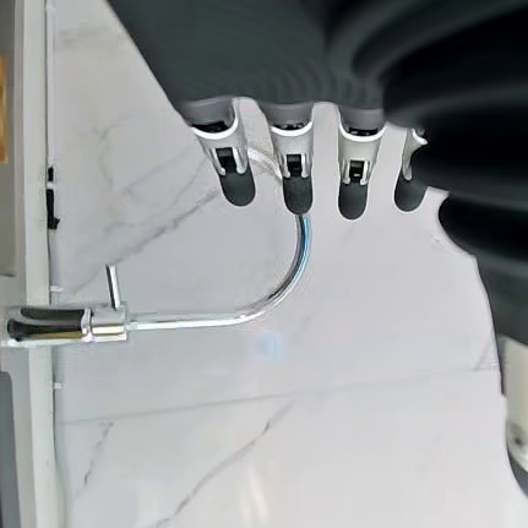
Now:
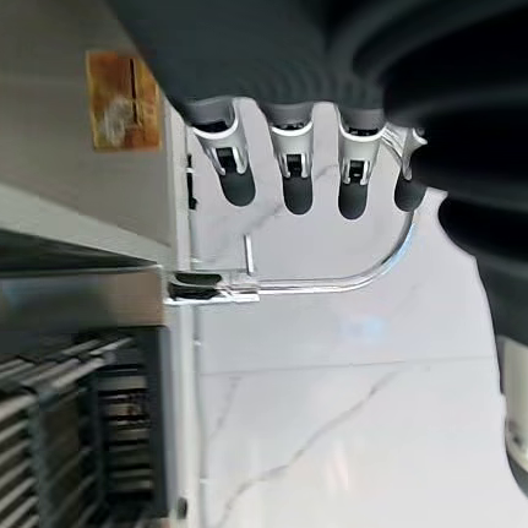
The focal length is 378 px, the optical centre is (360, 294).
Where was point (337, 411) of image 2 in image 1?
[230, 450]
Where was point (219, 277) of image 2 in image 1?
[80, 311]
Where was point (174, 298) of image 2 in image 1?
[17, 338]
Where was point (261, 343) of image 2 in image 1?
[139, 381]
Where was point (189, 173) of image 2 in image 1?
[49, 189]
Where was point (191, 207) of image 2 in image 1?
[51, 228]
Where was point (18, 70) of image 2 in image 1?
out of view
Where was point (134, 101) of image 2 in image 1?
out of view
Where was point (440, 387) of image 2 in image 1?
[341, 415]
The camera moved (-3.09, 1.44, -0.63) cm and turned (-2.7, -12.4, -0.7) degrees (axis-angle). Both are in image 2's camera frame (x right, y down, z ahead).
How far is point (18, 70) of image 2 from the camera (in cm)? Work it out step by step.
Match in image 1: out of view, so can't triangulate
Depth by eye ≈ 41.0 cm
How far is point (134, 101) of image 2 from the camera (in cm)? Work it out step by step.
Match in image 1: out of view, so can't triangulate
Depth by eye ≈ 43.8 cm
